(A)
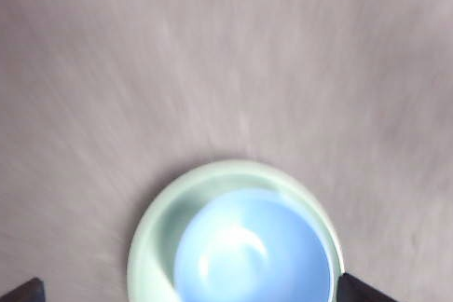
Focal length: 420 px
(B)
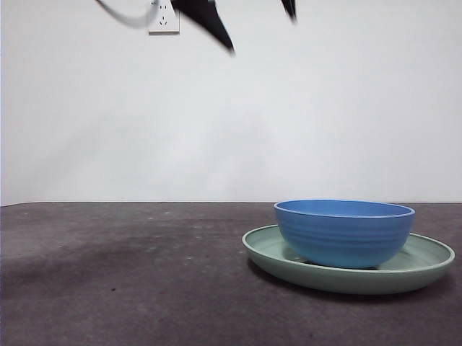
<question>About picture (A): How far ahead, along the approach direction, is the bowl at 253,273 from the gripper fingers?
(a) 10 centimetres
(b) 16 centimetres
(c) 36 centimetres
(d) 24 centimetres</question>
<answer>d</answer>
